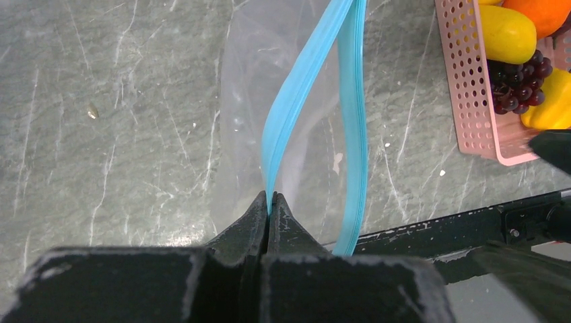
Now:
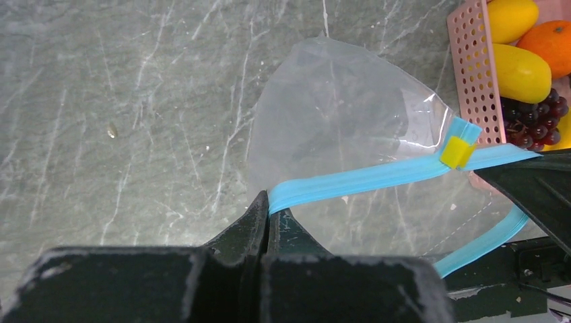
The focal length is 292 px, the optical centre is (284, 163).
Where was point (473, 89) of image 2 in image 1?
[459, 53]
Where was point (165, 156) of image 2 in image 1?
[151, 135]
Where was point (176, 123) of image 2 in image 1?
[160, 100]
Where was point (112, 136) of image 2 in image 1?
[93, 117]
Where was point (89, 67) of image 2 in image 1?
[62, 44]
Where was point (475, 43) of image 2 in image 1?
[461, 5]
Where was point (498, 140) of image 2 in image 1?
[485, 103]
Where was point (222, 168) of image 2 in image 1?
[211, 145]
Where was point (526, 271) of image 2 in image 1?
[512, 231]
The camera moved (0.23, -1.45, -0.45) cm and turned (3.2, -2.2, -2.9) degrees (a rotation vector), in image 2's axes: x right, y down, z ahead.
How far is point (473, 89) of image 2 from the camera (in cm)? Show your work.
Match in image 1: (459, 53)
Lens distortion: small
Without the rotation = (459, 53) rotated by (-3.2, 2.2, 2.9) degrees = (476, 78)
Shift in y = 78 − 89 = -11 px
Pixels from centre = 78 − 163 = -85 px
Depth = (focal length × move down − pixels from centre × move ahead) / shift = (292 × (-1.45) − (-85) × (-0.45)) / (-11) = (-423.4 − 38.25) / (-11) = -461.65 / (-11) = 42.0 cm
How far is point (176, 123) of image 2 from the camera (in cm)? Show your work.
Match in image 1: (160, 100)
Lens distortion: small
Without the rotation = (160, 100) rotated by (-3.2, 2.2, 2.9) degrees = (177, 112)
Shift in y = 112 − 123 = -11 px
Pixels from centre = 112 − 163 = -51 px
Depth = (focal length × move down − pixels from centre × move ahead) / shift = (292 × (-1.45) − (-51) × (-0.45)) / (-11) = (-423.4 − 22.95) / (-11) = -446.35 / (-11) = 40.6 cm
